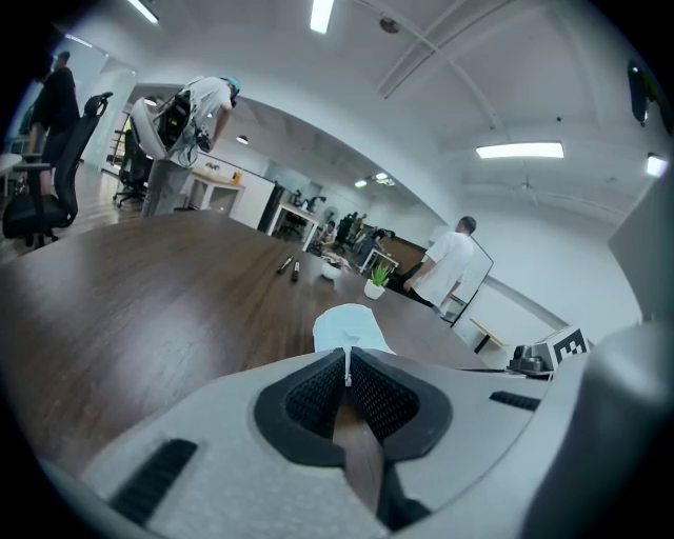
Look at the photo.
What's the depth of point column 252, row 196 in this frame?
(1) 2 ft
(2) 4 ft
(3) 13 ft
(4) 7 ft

(4) 7 ft

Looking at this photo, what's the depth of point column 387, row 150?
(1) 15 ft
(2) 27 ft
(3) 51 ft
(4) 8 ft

(4) 8 ft

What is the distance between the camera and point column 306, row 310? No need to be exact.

1 ft

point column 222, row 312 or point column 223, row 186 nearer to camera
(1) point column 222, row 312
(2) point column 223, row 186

(1) point column 222, row 312

